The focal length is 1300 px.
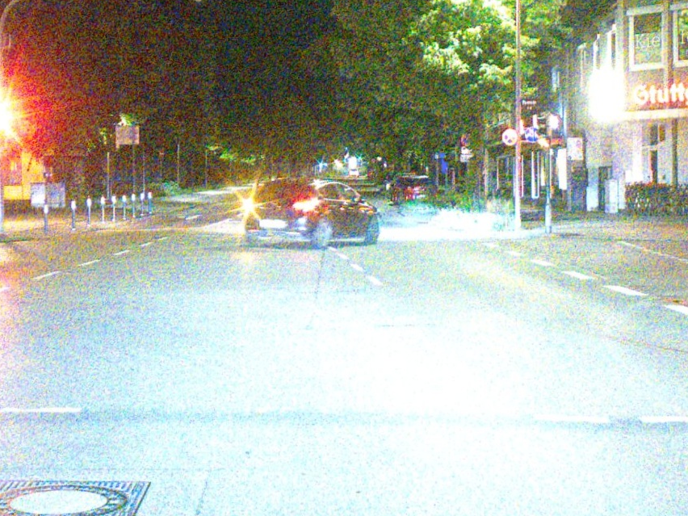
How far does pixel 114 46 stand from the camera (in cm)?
5711

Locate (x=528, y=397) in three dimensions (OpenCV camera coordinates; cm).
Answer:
(129, 92, 919)

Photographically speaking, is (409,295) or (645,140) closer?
(409,295)

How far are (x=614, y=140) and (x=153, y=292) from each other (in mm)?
34669

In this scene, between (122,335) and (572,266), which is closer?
(122,335)

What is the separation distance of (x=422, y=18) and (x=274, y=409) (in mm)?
31357

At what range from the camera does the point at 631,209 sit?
40695 mm

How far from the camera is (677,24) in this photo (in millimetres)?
39202

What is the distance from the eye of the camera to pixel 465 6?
38.0 m

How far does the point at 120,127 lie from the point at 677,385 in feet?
156

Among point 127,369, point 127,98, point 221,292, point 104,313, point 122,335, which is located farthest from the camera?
point 127,98

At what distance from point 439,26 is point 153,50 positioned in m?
24.3

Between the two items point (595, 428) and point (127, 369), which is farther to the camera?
point (127, 369)

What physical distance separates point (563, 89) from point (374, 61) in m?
11.0

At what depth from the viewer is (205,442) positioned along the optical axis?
300 inches

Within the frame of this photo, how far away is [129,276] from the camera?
19.4 meters

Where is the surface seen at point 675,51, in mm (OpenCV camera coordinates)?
(10048, -5958, 39270)

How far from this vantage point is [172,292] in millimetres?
16692

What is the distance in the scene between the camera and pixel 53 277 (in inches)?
744

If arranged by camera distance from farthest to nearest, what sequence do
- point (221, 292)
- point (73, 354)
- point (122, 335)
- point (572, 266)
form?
1. point (572, 266)
2. point (221, 292)
3. point (122, 335)
4. point (73, 354)

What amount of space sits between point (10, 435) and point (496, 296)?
999 centimetres

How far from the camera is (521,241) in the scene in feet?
104

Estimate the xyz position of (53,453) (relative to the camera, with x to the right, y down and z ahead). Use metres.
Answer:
(-1.57, 1.00, 7.09)
